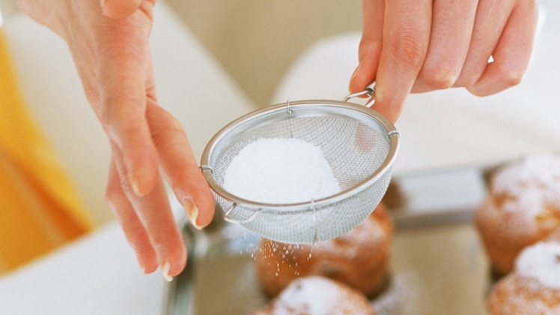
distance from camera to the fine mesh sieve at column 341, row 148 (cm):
55.0
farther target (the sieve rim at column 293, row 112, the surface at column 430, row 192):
surface at column 430, row 192
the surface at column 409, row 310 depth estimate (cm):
63.4
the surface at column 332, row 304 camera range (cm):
61.4
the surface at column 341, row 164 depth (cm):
54.3
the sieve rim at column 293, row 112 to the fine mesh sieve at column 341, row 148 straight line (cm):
3.0
